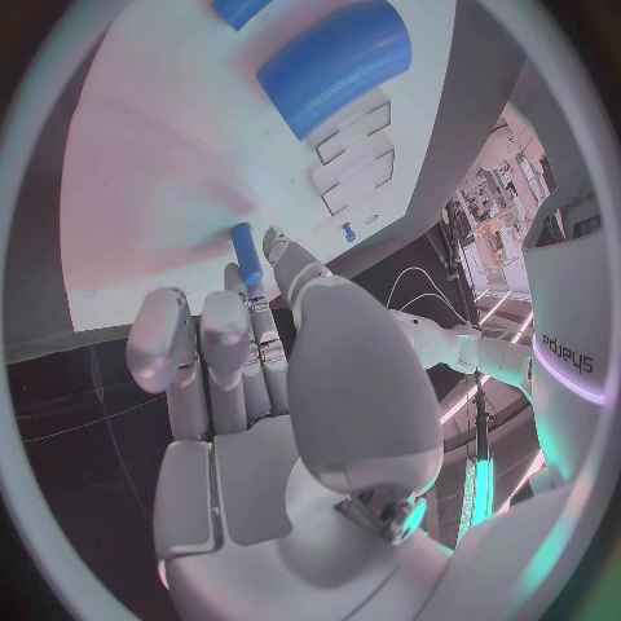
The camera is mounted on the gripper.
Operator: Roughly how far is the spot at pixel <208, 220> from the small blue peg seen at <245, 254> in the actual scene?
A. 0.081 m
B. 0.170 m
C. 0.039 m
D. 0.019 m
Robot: C. 0.039 m
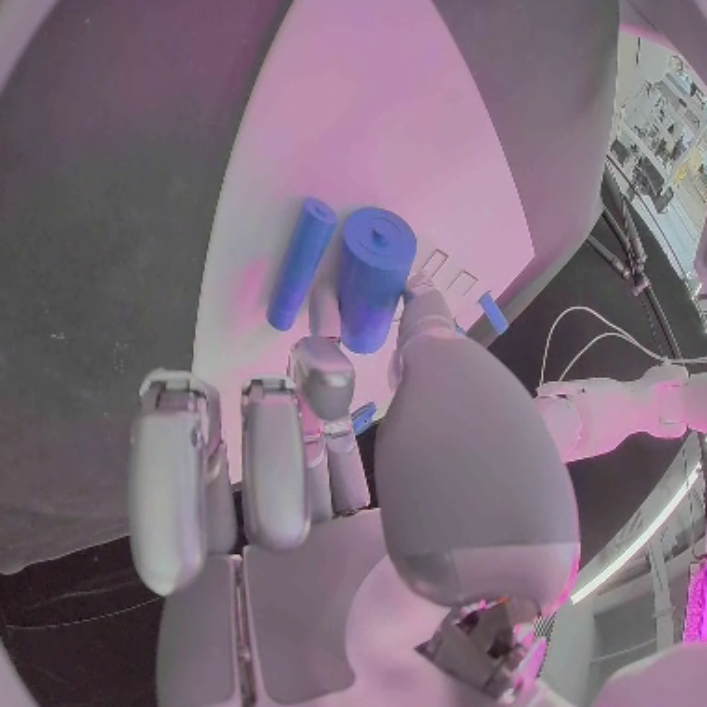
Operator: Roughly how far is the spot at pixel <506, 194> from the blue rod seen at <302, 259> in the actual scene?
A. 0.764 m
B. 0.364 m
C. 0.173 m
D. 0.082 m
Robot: C. 0.173 m
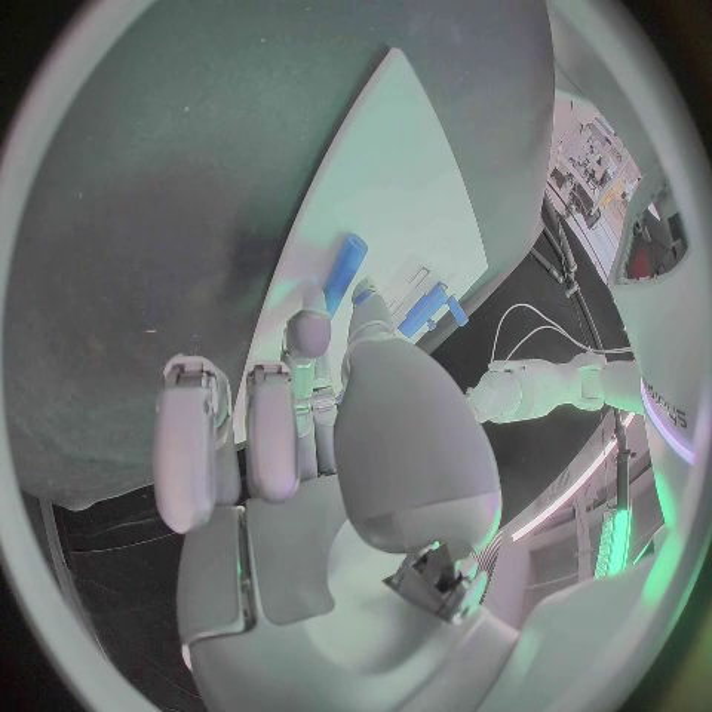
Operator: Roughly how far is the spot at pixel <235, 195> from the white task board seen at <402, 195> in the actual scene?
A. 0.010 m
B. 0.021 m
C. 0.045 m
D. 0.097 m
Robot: D. 0.097 m
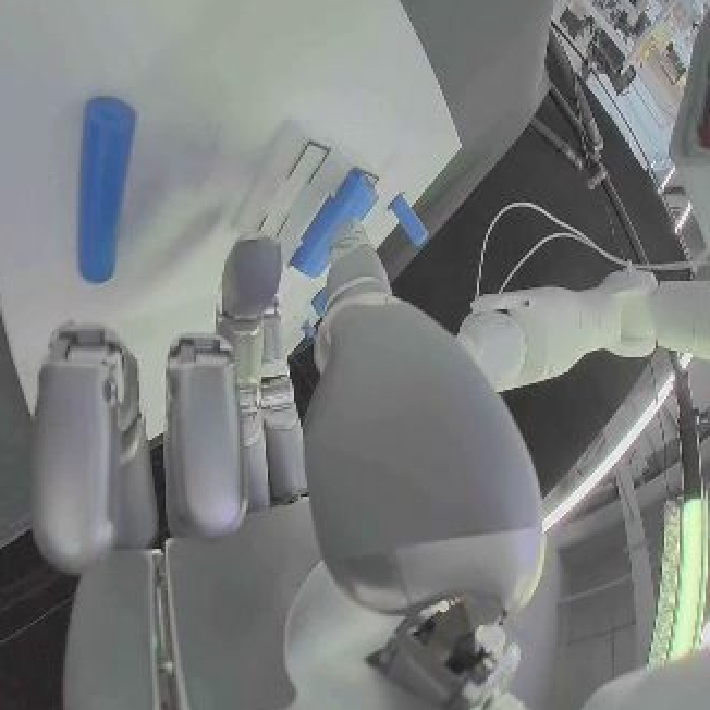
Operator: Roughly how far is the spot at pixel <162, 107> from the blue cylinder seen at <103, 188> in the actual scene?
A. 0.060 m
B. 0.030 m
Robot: B. 0.030 m
